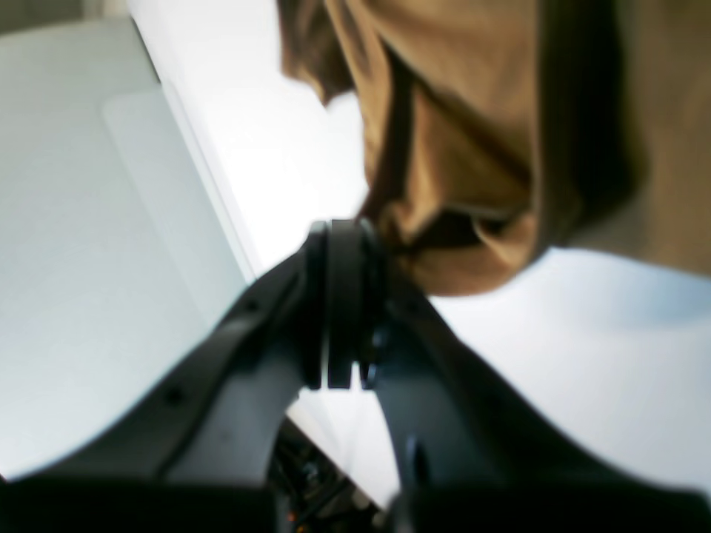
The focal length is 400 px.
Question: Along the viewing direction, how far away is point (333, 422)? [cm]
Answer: It's 66.7 cm away.

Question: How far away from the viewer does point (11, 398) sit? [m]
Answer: Close to 0.576 m.

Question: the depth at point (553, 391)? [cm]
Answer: Roughly 22.3 cm from the viewpoint.

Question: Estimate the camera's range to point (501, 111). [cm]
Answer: 15.5 cm, roughly.

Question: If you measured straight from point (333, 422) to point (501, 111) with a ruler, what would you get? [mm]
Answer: They're about 610 mm apart.

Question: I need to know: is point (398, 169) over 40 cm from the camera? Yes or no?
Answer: No

